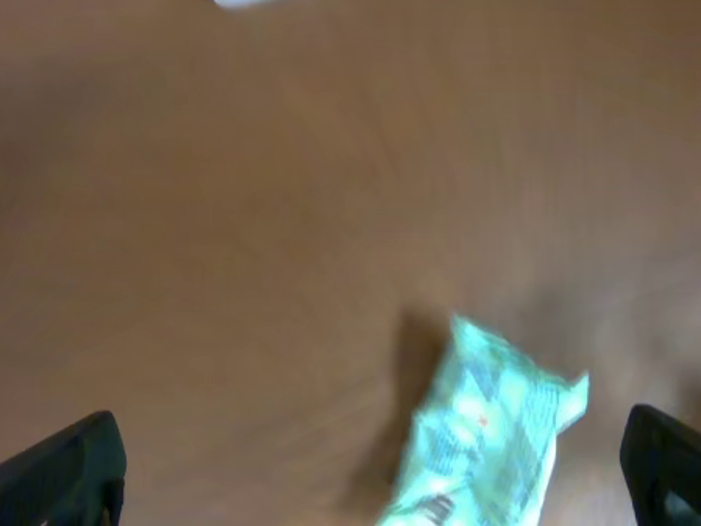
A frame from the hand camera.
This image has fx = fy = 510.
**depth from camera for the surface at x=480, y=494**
253 mm.

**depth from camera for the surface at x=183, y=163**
281 mm.

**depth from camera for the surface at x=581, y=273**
300 mm.

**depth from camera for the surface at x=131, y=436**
270 mm.

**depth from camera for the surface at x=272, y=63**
289 mm.

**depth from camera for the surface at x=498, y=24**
305 mm.

